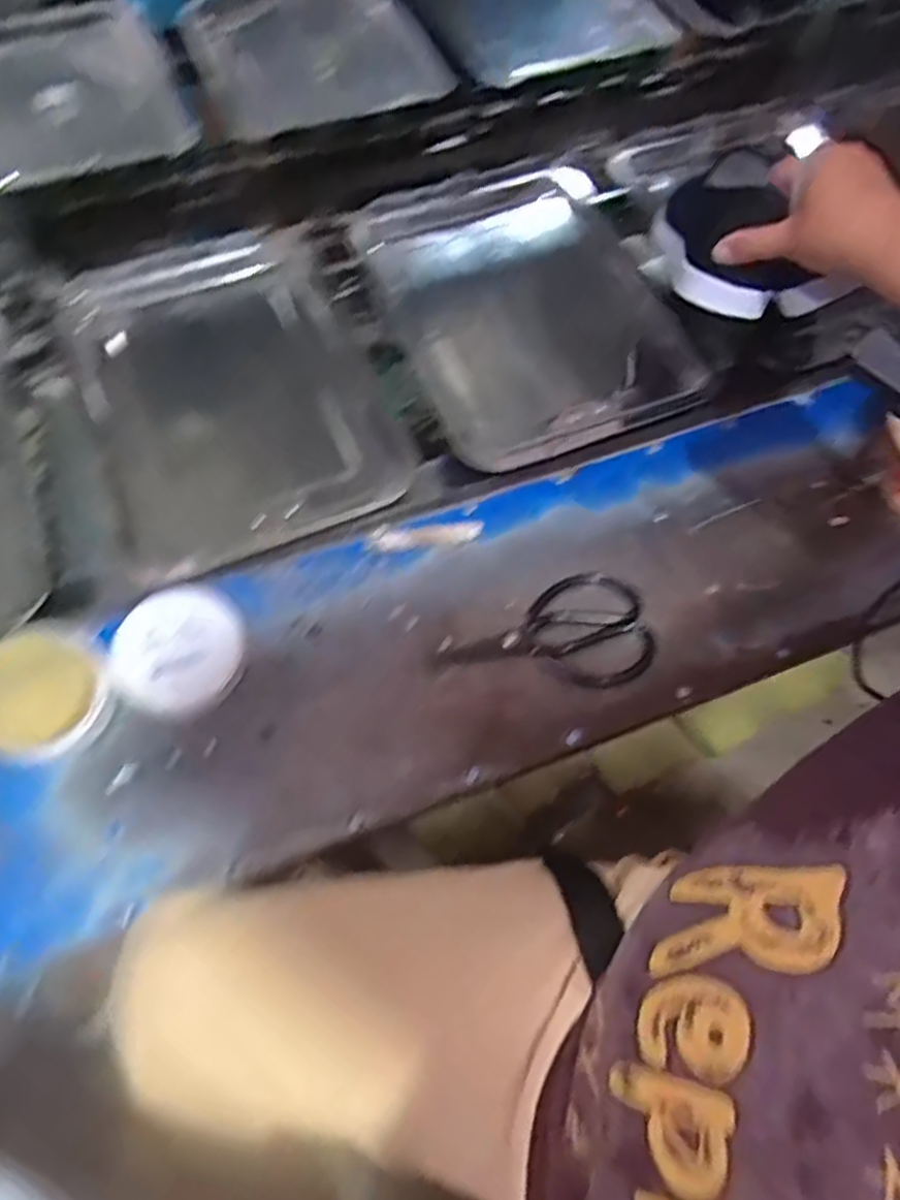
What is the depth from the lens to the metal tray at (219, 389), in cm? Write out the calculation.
Opposite edges: (181, 245), (270, 549)
True size across the view ≈ 31.7 cm
Size in pixels = √((270 - 181)² + (549 - 245)²) = 317 px
Focal length ≈ 740 px
Depth = focal length × true size / size in pixels = 740 × 31.7 / 317 = 74.0 cm
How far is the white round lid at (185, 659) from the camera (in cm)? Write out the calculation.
Opposite edges: (108, 652), (246, 652)
True size across the view ≈ 11.3 cm
Size in pixels = 246 - 108 = 138 px
Depth = focal length × true size / size in pixels = 740 × 11.3 / 138 = 60.6 cm
